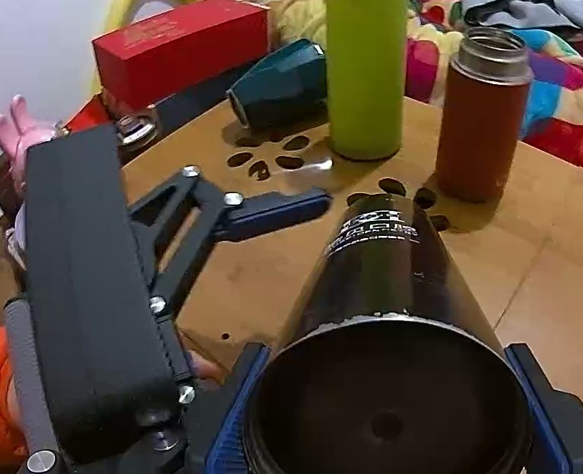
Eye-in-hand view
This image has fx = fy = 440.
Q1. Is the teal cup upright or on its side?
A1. on its side

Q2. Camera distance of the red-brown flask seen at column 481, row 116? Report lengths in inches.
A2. 10.6

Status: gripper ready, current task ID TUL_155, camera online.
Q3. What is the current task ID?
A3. The current task ID is TUL_155.

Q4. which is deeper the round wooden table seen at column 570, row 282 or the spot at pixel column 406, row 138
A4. spot at pixel column 406, row 138

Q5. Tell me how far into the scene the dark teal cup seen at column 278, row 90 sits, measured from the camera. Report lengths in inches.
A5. 15.2

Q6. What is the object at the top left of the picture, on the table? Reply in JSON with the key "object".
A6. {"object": "red box"}

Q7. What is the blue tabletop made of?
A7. The tabletop is brown, not blue; it looks like wood.

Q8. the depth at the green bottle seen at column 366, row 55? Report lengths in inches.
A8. 11.9

